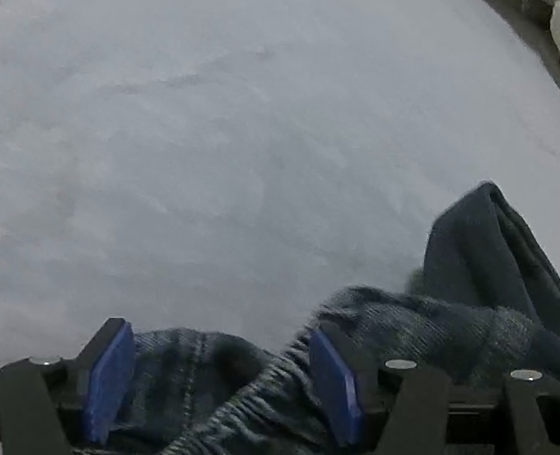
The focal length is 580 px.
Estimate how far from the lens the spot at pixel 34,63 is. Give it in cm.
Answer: 38.9 cm.
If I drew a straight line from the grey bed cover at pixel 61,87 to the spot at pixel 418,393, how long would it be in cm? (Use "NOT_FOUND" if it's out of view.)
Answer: 35.8 cm.
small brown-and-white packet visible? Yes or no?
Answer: No.
